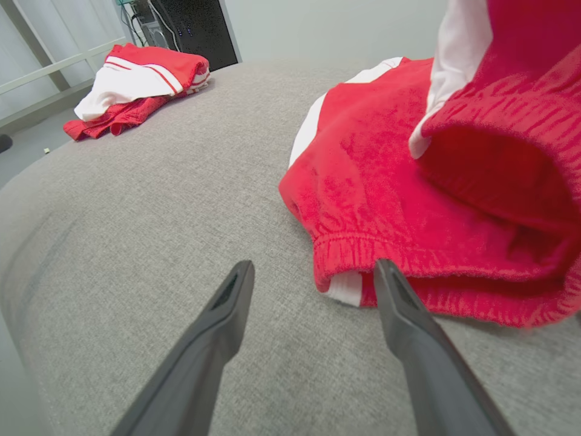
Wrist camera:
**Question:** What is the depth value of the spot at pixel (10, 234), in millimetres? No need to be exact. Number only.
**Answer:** 278

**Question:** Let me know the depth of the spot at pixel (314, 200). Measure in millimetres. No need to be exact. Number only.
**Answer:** 143

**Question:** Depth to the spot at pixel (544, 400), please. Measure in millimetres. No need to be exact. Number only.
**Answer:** 81

